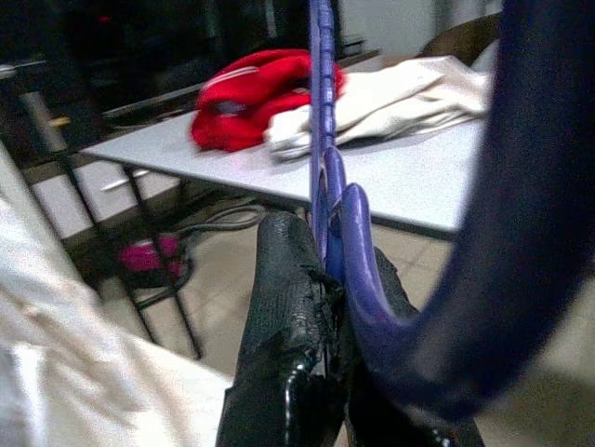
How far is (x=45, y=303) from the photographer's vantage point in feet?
0.879

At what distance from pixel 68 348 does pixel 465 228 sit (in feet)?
0.992

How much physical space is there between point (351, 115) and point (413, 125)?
8.8cm

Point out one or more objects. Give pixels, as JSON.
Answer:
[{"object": "hanger", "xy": [322, 139]}]

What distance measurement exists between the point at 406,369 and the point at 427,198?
13.38 inches

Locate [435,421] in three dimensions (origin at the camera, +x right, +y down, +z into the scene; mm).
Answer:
(23, 34, 63)

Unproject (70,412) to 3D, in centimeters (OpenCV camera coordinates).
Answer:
(-15.3, 12.9, 25.1)

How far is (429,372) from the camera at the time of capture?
0.060 metres

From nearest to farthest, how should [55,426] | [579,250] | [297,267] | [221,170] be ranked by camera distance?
[579,250]
[297,267]
[55,426]
[221,170]

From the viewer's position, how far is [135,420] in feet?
0.915

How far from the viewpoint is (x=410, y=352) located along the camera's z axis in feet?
0.205

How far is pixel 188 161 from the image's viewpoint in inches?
23.84

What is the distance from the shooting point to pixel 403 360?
0.208 feet

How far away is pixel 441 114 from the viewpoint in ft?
1.829

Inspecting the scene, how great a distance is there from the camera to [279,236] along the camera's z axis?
0.261 ft

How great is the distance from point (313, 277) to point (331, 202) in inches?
1.43

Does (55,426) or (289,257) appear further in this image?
(55,426)

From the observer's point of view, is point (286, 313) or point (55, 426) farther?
point (55, 426)
